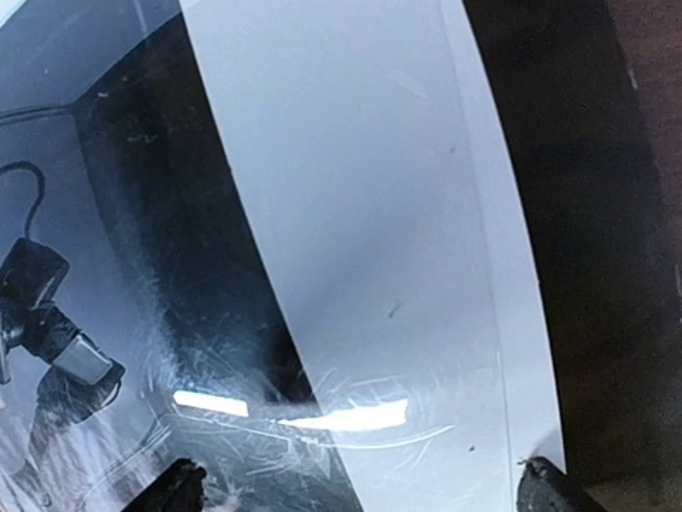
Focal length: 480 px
> Guess how far pixel <346, 379> is from the lens.
around 9.9 centimeters
> Is the distance from the camera to pixel <159, 270> greater than the distance to pixel <569, 168>? (yes/no)
yes
> How distant is pixel <535, 278> from pixel <346, 379>?
around 4.4 centimeters
> What depth would a depth sensor at the camera report for pixel <616, 220>?
around 7.4 centimeters
> what is distance of pixel <339, 23> to the camera
around 7.7 centimeters
